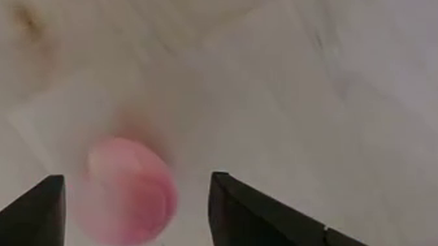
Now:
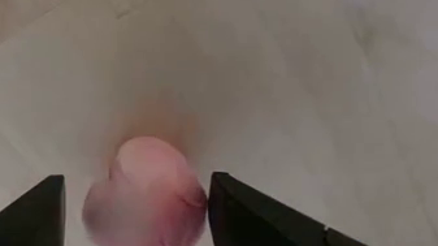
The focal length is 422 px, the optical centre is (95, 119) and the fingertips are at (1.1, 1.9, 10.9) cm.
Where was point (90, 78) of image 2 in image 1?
[117, 118]
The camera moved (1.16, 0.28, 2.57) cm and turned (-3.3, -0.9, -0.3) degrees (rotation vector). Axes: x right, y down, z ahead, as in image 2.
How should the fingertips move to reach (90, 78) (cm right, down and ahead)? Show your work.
Match in image 1: (117, 118)
Lens distortion: small
Corrected for the turn = (117, 118) rotated by (3.3, 0.9, 0.3) degrees = (124, 94)
Disparity in x = 124 - 90 = 34 px
Pixels from centre = 124 - 95 = 29 px
Depth = (focal length * move right - pixels from centre * move ahead) / disparity = (422 * 1.16 - 29 * 2.57) / 34 = (489.52 - 74.53) / 34 = 414.99 / 34 = 12.2 cm
Right of the camera = (x - centre x) * depth / focal length = (90 - 95) * 12.2 / 422 = -0.1 cm
Down from the camera = (y - centre y) * depth / focal length = (78 - 119) * 12.2 / 422 = -1.2 cm
From the fingertips = (right, down, depth) - fingertips = (-0.1, -1.2, 12.2) - (1.1, 1.9, 10.9) = (-1.2, -3.1, 1.3) cm
Between the fingers? no
